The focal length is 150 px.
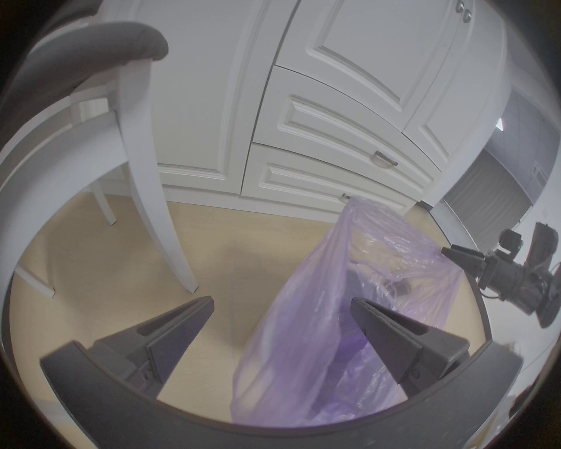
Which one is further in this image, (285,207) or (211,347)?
(285,207)

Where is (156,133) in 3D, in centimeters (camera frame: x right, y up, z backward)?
(-31.0, 23.0, -27.6)

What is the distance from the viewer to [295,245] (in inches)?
20.66

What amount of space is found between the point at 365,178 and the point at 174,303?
0.666m

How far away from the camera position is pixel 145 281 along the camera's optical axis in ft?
0.966

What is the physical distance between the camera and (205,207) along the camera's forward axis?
50.2 cm

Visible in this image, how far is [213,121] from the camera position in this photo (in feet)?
0.950

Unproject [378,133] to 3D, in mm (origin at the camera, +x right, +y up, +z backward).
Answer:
(272, 254, -332)

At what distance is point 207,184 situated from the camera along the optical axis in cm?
42.4

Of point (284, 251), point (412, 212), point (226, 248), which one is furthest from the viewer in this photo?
point (412, 212)

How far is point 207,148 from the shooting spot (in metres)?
0.338

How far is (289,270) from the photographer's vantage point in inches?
17.96

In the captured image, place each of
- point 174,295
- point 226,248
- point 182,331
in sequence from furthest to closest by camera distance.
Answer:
point 226,248 > point 174,295 > point 182,331

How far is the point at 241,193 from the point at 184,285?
1.017 ft

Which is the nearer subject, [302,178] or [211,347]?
[211,347]

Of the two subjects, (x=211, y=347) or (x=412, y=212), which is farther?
(x=412, y=212)

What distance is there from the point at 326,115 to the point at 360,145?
13.5 centimetres

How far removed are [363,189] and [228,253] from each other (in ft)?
1.677

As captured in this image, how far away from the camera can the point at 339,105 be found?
280 mm

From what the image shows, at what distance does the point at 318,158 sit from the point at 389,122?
0.233 meters

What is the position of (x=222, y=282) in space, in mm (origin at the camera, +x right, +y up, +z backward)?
(-150, -152, -370)

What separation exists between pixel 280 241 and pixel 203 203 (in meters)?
0.301

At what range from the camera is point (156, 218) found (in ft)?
0.429
